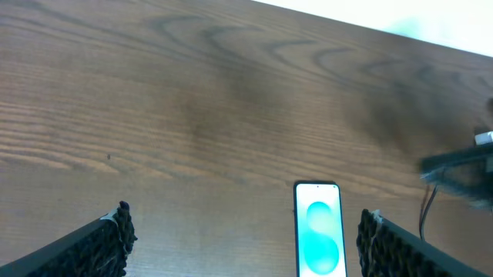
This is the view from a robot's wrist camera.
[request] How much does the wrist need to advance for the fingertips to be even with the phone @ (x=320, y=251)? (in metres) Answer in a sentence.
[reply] Measured along the approach axis, the fingertips are short of the phone @ (x=320, y=251) by 0.186 metres.
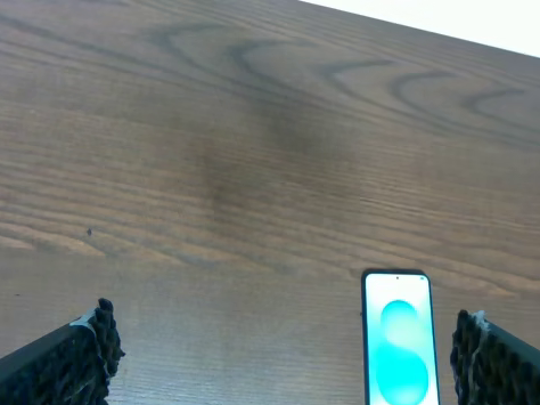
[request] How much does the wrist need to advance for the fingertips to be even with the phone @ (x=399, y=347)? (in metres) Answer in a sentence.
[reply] Measured along the approach axis, the fingertips are short of the phone @ (x=399, y=347) by 0.200 metres.
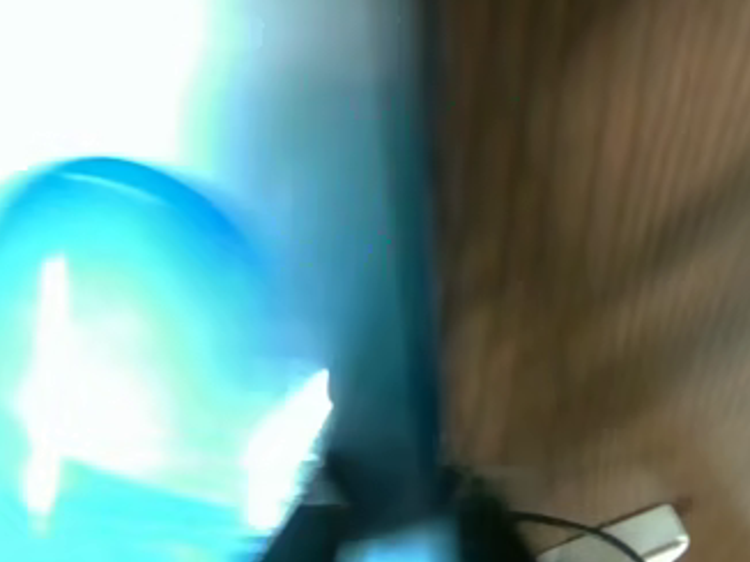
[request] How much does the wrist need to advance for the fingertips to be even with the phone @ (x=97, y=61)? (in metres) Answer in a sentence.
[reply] Measured along the approach axis, the fingertips are short of the phone @ (x=97, y=61) by 0.017 metres.
